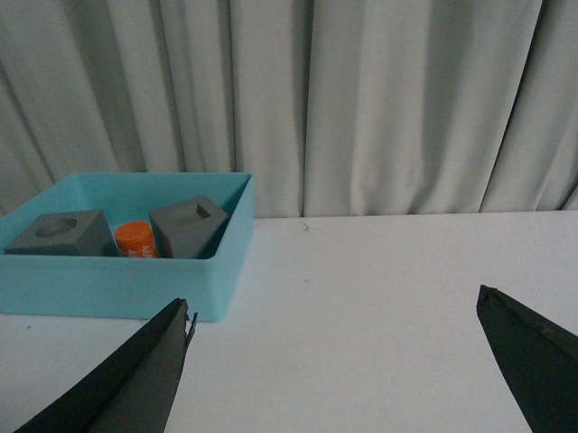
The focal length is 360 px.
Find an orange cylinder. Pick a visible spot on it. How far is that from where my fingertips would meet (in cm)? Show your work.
Where the fingertips would meet: pixel (317, 301), depth ~ 10.0 cm
Orange cylinder: pixel (133, 236), depth ~ 45.6 cm
Ahead = object depth - fingertip depth = 45.6 - 10.0 = 35.6 cm
Right of the fingertips ~ -20.7 cm
Down from the fingertips ~ -0.2 cm
Distance = sqrt(ahead**2 + right**2 + down**2) = sqrt(35.6**2 + (-20.7)**2 + (-0.2)**2) = 41.2 cm
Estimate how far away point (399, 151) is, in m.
0.576
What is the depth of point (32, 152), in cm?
59.1
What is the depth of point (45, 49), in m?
0.493
